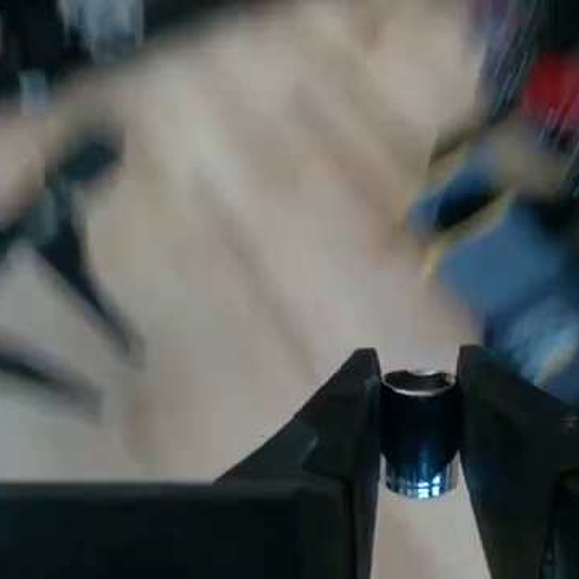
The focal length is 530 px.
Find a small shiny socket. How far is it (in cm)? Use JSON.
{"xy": [422, 394], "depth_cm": 9.2}
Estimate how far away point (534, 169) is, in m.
0.40
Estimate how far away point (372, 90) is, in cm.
46.3
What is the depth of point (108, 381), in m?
0.34
